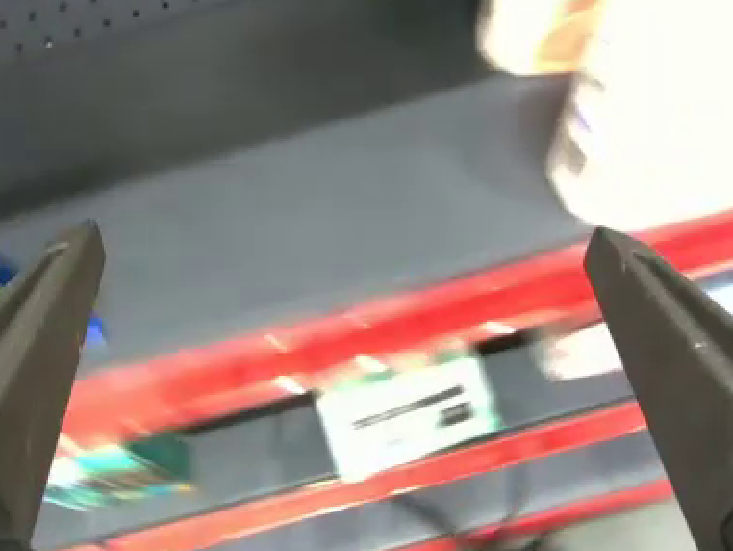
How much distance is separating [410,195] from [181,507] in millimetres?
468

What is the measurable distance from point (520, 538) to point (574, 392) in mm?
432

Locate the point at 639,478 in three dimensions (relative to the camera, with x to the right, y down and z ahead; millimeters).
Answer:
(427, 321, 1044)

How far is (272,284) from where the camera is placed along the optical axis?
368mm

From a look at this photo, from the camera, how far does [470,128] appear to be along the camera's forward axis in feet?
1.37

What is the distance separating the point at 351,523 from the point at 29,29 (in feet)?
2.70

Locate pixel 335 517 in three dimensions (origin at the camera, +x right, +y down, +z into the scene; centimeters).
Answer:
(-5.1, 38.1, 99.6)

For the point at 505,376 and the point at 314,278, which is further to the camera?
the point at 505,376

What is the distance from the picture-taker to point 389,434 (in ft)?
2.20

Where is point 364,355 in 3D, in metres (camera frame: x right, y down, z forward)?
(-0.002, 0.047, 0.374)

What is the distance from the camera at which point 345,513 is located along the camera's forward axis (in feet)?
3.28

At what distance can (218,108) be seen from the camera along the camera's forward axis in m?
0.44

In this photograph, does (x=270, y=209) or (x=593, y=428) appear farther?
(x=593, y=428)

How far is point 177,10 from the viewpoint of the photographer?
0.49 m

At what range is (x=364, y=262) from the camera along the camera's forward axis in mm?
372

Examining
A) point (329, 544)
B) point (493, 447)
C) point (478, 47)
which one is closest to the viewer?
point (478, 47)

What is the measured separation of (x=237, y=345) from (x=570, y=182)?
0.21 m

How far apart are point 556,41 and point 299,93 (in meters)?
0.17

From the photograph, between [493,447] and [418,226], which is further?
[493,447]

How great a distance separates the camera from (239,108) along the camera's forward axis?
0.44m

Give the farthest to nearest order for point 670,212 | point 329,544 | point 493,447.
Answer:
point 329,544 > point 493,447 > point 670,212

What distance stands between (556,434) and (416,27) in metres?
0.48

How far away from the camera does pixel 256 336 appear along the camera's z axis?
352mm
